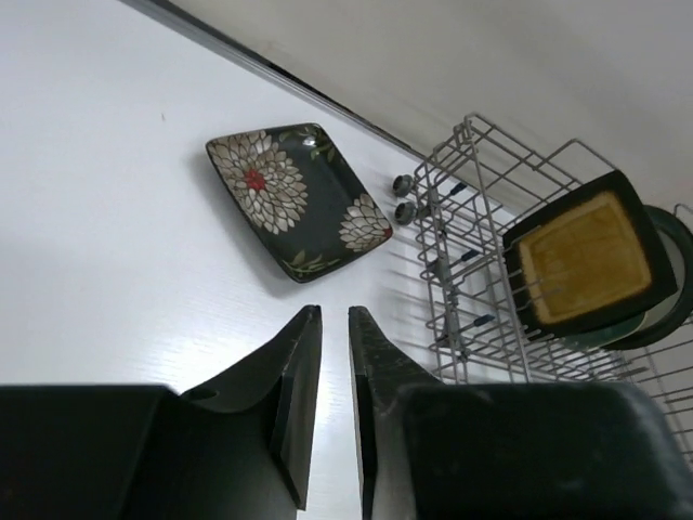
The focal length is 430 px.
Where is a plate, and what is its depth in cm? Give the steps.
Position in the image: (292, 184)
Endpoints: (255, 131), (347, 263)
Apparent size = sqrt((347 - 255)^2 + (263 - 131)^2) = 161 px
Physical size ≈ 19.2 cm
Depth = focal length * physical size / apparent size = 430 * 19.2 / 161 = 51.3 cm
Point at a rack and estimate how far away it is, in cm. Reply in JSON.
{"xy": [448, 235], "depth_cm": 66.9}
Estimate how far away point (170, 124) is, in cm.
46.6
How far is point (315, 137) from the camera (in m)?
0.563
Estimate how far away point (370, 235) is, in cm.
54.3
